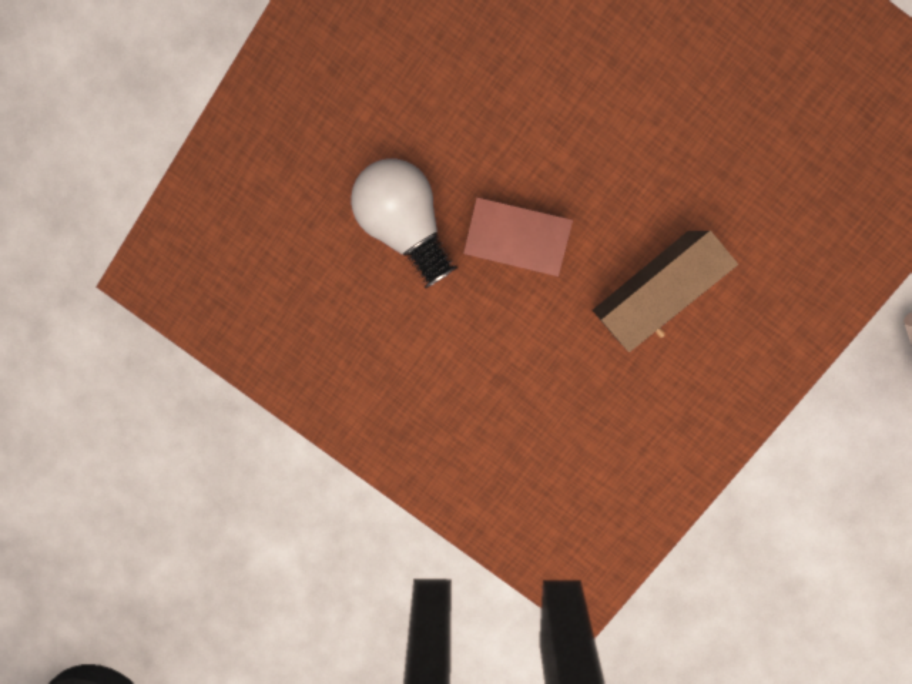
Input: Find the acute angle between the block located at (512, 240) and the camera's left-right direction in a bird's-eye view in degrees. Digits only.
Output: 13
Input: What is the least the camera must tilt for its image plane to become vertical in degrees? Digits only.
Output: 80
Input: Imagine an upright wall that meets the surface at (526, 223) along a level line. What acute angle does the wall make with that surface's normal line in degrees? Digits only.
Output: 0
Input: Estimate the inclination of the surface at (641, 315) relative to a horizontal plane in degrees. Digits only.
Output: 0
